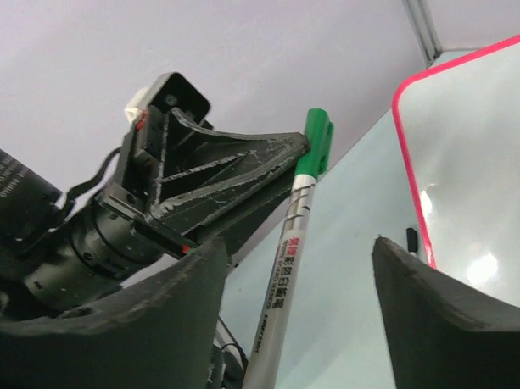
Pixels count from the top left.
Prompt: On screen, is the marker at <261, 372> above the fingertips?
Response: no

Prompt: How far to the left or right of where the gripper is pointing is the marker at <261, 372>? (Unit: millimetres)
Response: left by 13

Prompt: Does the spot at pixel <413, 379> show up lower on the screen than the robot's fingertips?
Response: yes

